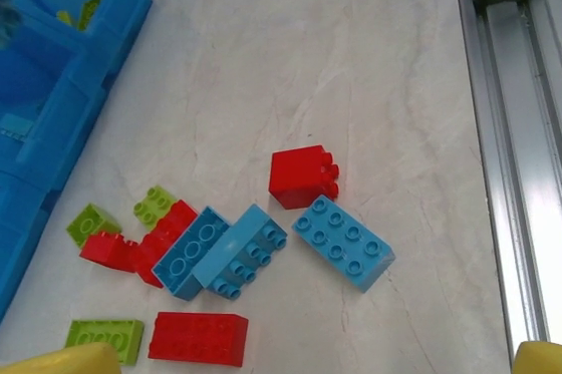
> If you swept your gaze across the photo from one side edge to the other, which edge, left or right, should you start from to reach the green brick near (122, 334) as early as possible?
1: right
2: left
2
> If the studded blue brick near (245, 248) and the green brick near (122, 334) were swept rightward together in the camera's view, which of the green brick near (122, 334) or the studded blue brick near (245, 248) would be at the back, liable to be bumped from behind?
1: the studded blue brick
2: the green brick
2
